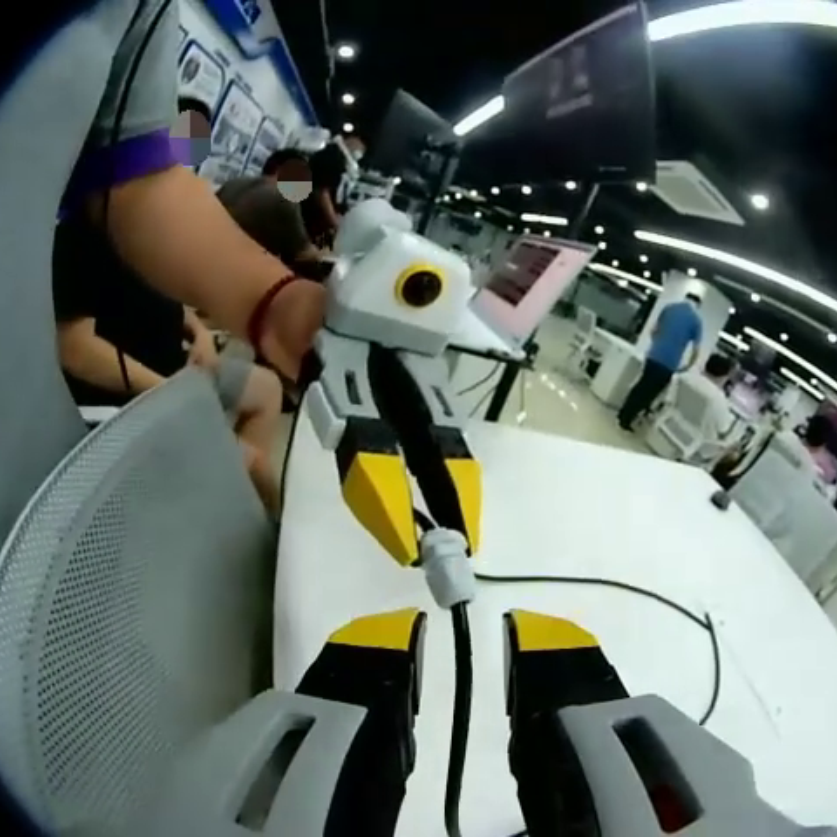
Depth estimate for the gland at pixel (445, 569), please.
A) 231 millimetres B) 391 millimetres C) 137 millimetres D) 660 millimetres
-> C
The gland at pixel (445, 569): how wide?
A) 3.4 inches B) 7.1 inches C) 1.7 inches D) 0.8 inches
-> D
